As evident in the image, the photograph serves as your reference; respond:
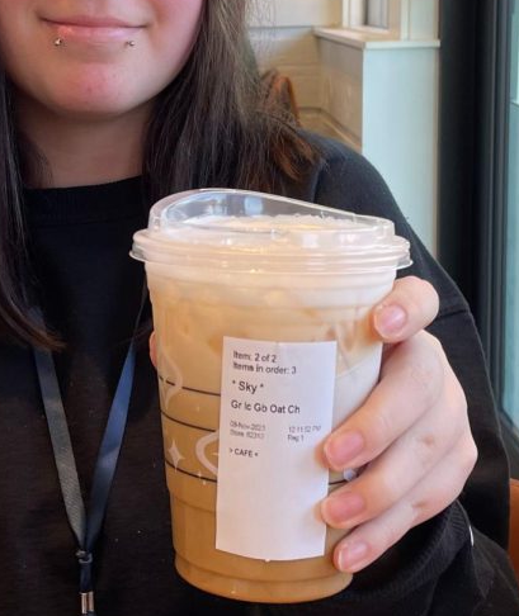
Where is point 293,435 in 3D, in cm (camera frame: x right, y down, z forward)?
(2, 6, 61)

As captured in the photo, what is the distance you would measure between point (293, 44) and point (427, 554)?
3441 millimetres

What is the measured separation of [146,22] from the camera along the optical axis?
101cm

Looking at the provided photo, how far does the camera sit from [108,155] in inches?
42.4

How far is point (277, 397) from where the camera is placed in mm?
606

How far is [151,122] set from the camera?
42.2 inches

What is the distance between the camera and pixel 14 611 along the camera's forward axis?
3.08 feet

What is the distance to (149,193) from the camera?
1049mm

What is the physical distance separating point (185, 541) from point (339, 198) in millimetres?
423

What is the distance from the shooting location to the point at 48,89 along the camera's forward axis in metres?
1.01

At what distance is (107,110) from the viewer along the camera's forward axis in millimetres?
1017

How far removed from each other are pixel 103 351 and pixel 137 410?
64 millimetres

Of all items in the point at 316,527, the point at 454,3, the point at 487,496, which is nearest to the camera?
the point at 316,527

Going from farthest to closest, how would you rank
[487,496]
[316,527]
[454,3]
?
1. [454,3]
2. [487,496]
3. [316,527]

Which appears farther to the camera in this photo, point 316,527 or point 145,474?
point 145,474

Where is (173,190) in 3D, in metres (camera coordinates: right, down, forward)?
(-0.07, -0.10, 1.04)

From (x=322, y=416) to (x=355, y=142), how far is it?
269 centimetres

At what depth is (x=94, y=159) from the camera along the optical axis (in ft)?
3.52

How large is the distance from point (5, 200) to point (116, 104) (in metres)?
0.12

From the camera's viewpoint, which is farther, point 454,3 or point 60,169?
point 454,3

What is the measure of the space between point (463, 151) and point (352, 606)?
8.27 ft

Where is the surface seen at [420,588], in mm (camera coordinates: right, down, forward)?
(89, 156, 719)

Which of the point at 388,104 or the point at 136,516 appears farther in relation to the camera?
the point at 388,104
